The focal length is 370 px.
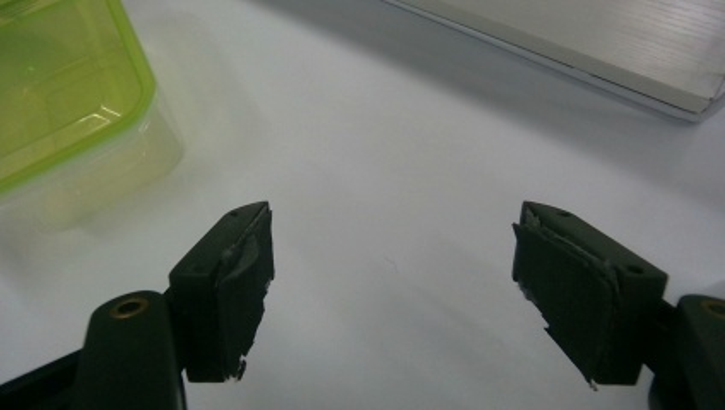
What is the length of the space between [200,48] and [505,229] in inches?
8.81

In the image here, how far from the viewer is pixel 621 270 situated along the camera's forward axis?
0.07m

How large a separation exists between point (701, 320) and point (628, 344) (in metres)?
0.01

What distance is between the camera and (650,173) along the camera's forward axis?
17.3 cm

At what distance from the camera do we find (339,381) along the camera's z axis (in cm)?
14.9

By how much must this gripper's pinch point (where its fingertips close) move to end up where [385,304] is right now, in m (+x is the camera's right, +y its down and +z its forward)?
(0.001, 0.037, 0.048)

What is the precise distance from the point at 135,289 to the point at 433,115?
0.572 feet

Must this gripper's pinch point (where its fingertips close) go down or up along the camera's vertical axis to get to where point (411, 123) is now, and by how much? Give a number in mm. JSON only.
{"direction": "up", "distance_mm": 50}

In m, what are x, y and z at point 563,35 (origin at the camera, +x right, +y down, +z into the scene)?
(0.108, -0.091, 0.198)

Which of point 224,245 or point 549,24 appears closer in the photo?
point 224,245

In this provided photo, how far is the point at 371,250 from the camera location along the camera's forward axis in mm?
172

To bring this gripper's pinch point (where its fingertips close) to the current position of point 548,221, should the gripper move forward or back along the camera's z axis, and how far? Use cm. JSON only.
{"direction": "back", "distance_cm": 2.6}

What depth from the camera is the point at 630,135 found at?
183mm

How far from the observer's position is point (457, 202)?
7.01 inches

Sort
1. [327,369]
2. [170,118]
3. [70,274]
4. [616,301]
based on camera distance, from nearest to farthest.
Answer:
[616,301] < [327,369] < [70,274] < [170,118]

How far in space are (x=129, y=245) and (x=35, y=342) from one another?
0.187 feet

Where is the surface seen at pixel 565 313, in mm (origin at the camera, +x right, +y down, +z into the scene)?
(43, 23, 79)

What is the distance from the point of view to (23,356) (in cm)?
16.9

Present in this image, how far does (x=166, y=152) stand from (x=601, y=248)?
21.5cm

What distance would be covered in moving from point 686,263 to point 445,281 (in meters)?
0.10

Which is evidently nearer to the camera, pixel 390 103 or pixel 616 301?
pixel 616 301

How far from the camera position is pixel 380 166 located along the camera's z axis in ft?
0.63

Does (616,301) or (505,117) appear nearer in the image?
(616,301)

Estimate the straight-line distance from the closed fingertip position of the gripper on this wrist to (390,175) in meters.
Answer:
0.08

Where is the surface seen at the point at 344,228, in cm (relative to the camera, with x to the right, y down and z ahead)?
(-0.8, 1.1, 17.9)

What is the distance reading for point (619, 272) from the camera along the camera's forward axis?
0.07 meters

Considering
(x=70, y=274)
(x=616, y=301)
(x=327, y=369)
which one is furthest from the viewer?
(x=70, y=274)
